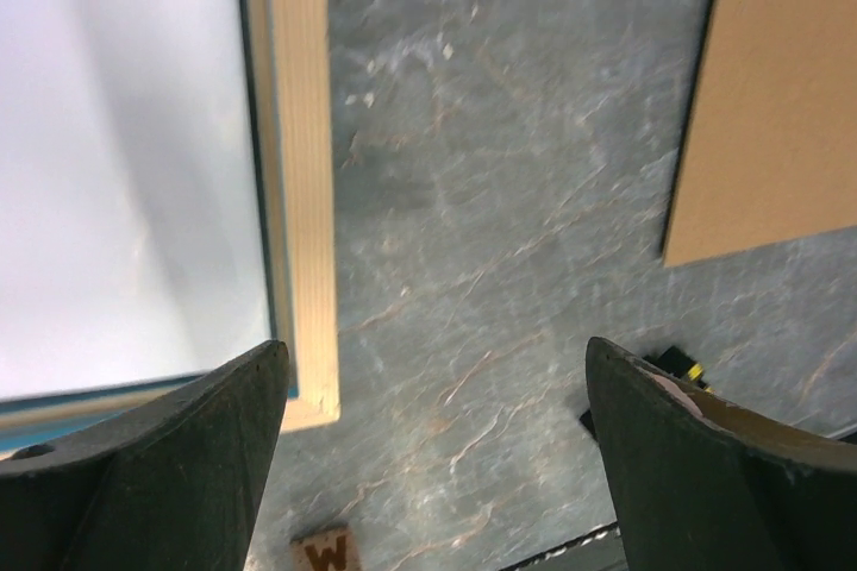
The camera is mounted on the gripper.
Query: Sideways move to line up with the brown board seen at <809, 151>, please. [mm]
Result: About 189 millimeters right, I think.
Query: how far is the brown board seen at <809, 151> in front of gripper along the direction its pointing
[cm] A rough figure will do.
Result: It's 13 centimeters.
